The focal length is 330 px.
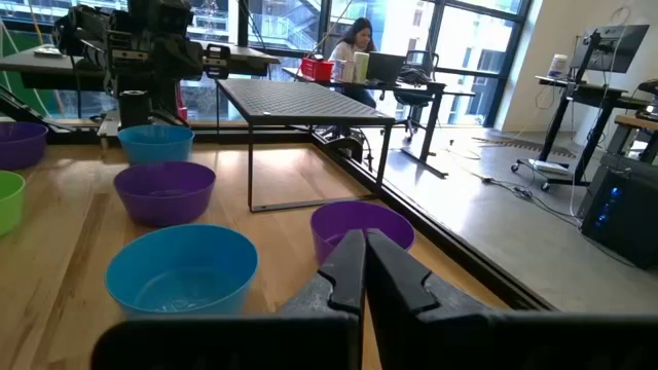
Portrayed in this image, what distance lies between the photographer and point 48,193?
1.447ft

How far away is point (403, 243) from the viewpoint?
381mm

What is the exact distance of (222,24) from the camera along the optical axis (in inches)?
120.03

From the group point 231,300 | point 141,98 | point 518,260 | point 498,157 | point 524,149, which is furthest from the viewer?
point 524,149

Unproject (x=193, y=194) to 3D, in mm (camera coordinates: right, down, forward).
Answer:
(-171, 9, 405)

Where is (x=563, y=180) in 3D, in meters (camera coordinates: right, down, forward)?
(2.105, -0.061, 3.046)

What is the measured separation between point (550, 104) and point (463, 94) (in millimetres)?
2452

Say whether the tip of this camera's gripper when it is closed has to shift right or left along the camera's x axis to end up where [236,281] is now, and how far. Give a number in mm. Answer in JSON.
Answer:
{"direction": "left", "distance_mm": 104}

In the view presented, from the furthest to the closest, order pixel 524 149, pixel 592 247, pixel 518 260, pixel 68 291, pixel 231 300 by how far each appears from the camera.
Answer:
pixel 524 149
pixel 592 247
pixel 518 260
pixel 68 291
pixel 231 300

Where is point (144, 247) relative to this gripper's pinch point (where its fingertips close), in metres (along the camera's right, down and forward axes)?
(-0.185, 0.037, 0.194)

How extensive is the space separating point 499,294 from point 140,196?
0.417 metres

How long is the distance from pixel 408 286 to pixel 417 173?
121.74 inches

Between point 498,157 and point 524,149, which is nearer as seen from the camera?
point 498,157

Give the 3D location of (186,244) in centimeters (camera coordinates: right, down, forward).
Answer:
(-14.6, 5.6, 32.9)

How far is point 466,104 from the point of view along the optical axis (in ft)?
15.157

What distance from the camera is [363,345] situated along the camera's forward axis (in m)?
0.281

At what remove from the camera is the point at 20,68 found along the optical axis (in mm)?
895

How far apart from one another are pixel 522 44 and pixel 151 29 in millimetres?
5012

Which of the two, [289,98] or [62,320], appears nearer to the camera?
[62,320]

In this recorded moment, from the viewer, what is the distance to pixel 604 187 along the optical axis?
7.526 ft

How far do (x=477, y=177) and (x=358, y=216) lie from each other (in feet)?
9.922

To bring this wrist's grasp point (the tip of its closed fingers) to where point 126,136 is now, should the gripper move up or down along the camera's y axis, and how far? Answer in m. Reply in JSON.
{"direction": "up", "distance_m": 0.100}

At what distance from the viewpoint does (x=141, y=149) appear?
0.484 m

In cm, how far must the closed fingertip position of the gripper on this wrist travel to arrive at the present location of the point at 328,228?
30.7

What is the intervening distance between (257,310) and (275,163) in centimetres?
37.5

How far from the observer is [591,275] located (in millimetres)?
1880

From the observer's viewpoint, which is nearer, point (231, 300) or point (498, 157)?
point (231, 300)
